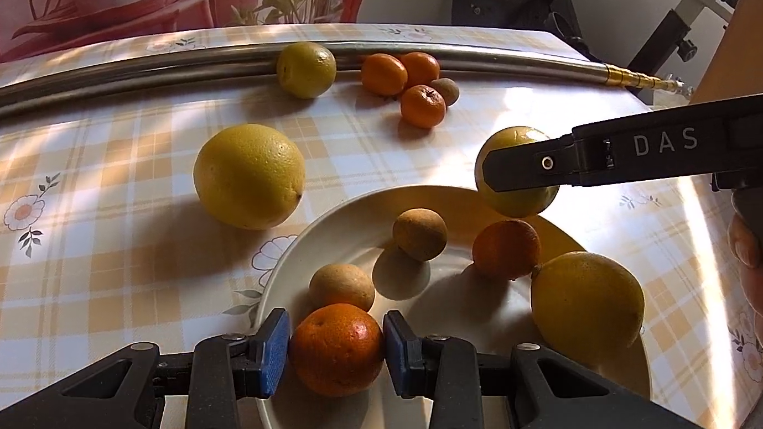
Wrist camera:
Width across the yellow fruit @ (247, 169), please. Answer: 0.057 m.
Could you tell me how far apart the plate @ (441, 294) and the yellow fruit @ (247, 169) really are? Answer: 0.117 m.
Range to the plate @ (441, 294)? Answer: 0.209 m.
